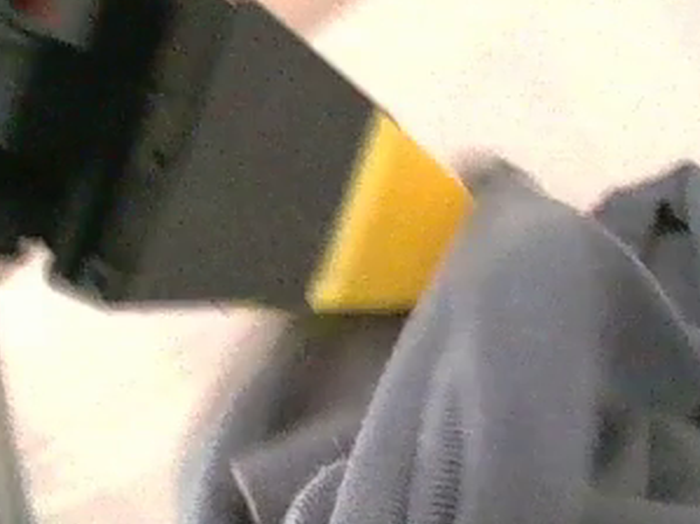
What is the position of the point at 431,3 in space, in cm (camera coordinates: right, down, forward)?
(4.9, -15.5, 57.7)

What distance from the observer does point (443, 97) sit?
499 millimetres

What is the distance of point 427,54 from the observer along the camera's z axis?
537 millimetres

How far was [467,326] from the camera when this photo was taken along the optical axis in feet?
0.372

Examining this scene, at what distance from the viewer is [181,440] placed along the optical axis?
0.415 meters

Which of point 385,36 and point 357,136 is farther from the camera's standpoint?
point 385,36

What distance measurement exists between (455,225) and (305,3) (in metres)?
0.546

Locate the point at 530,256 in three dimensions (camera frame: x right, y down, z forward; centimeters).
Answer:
(2.6, -0.1, 13.3)

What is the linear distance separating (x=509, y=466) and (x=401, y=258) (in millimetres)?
68

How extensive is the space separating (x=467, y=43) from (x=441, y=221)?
381 millimetres

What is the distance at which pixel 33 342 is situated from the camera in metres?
0.543

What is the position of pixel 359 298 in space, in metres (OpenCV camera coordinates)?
(0.002, 0.007, 0.160)

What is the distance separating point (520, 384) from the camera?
109mm

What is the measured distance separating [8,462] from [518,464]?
0.436 m

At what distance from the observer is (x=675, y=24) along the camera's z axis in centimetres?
44.3

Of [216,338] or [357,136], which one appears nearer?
[357,136]

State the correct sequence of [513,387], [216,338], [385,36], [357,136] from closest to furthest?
[513,387], [357,136], [216,338], [385,36]

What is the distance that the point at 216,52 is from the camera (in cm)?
16.3

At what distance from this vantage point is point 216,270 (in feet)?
0.533

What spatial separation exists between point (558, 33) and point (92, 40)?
0.370 meters

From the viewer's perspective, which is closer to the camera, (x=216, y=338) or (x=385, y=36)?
(x=216, y=338)

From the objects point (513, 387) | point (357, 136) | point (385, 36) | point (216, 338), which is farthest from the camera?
point (385, 36)

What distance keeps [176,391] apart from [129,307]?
0.283 m
